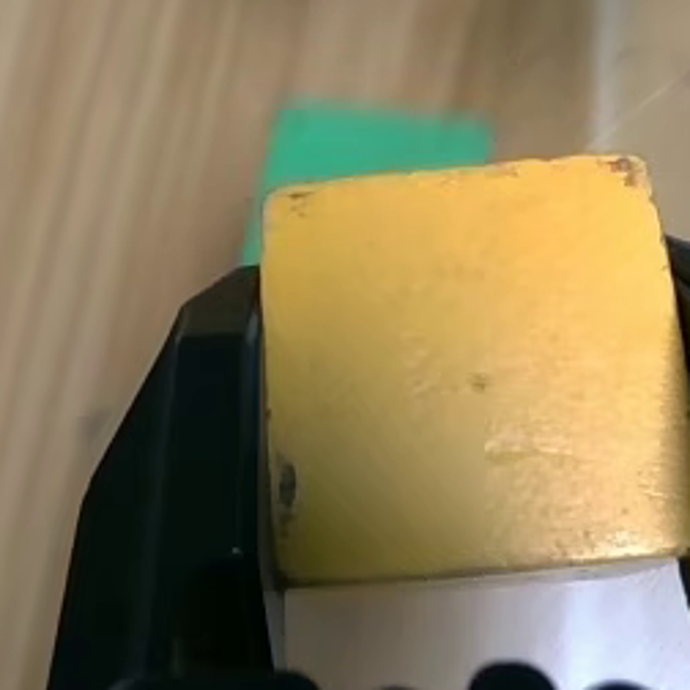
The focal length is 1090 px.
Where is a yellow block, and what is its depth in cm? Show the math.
Location: (477, 371)
Edges: (458, 171), (496, 571)
Size in the image = sqrt((496 - 458)**2 + (571 - 171)**2) = 402 px
True size ~ 4.3 cm
Distance from the camera = focal length * true size / size in the image = 1090 * 4.3 / 402 = 11.7 cm
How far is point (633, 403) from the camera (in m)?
0.11
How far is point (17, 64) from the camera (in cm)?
31.2
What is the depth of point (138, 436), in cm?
10.1
